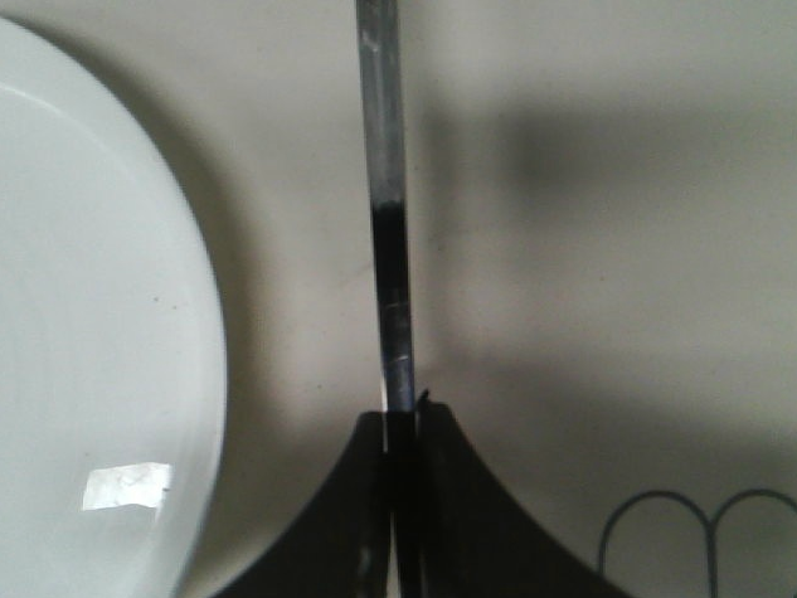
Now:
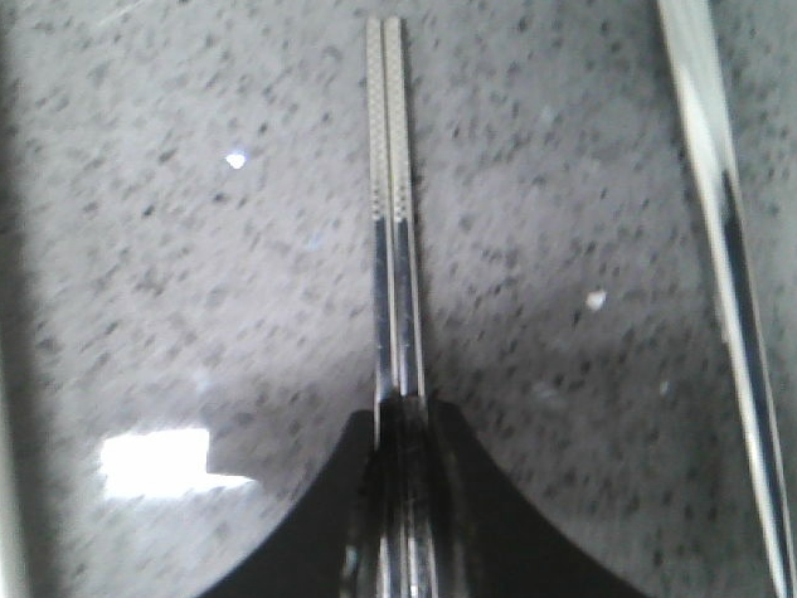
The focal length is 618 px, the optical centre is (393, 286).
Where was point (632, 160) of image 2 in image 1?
out of view
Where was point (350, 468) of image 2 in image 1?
on the gripper
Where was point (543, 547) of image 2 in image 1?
on the gripper
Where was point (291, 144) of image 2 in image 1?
out of view
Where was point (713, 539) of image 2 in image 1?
out of view
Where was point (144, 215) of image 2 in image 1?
out of view
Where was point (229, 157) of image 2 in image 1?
out of view
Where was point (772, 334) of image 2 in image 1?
out of view
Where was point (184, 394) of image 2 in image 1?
out of view
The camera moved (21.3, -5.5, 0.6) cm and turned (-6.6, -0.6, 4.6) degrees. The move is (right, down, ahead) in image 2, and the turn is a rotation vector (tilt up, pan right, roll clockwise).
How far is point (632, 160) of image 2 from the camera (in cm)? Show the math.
In image 1: out of view, so can't triangulate
Depth ≈ 12.4 cm
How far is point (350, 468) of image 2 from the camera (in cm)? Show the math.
In image 1: it moves with the camera, so can't triangulate
Depth ≈ 9.0 cm
